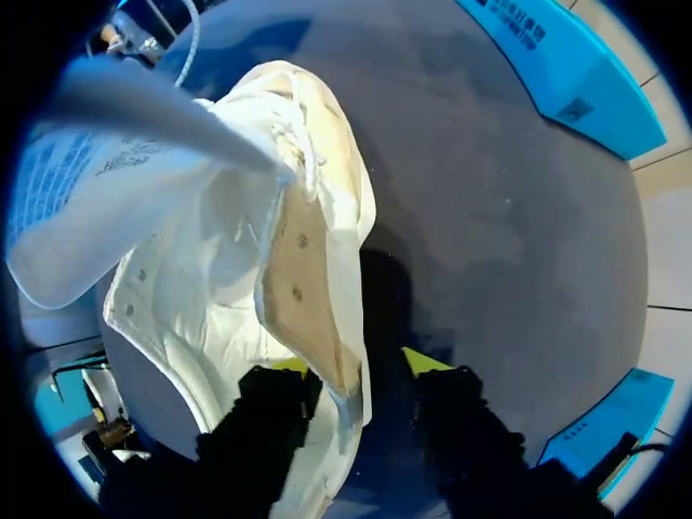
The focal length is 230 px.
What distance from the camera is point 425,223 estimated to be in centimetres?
16.0

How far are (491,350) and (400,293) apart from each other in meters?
0.094

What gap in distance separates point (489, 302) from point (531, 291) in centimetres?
4.8

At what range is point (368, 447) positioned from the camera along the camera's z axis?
15.6 centimetres

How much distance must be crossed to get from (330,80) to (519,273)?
24.7 centimetres

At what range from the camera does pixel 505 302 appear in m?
0.157

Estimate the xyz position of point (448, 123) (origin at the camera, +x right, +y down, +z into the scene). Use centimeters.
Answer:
(7.6, -12.6, 16.2)

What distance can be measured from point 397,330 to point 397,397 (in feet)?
0.187

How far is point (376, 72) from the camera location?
165 millimetres

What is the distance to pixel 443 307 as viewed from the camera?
0.519 feet

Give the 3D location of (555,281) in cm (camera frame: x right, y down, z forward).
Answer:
(18.3, 1.5, 15.7)

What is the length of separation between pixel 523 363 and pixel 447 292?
0.111 m

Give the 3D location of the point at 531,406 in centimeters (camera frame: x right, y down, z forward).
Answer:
(17.7, 14.6, 15.3)

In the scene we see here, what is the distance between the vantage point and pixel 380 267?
6.30 inches

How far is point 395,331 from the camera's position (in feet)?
0.520

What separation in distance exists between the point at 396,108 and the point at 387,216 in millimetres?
103

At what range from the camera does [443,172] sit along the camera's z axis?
0.161m

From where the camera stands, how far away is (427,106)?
0.163 meters
